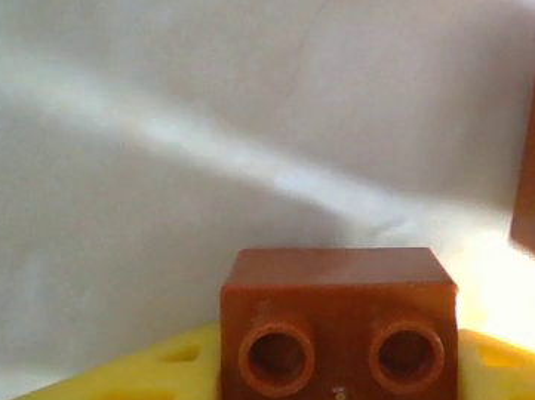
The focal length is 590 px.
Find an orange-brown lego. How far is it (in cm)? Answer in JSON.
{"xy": [340, 338], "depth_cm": 7.4}
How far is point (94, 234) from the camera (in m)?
0.095
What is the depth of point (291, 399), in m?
0.074
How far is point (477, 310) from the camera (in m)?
0.101
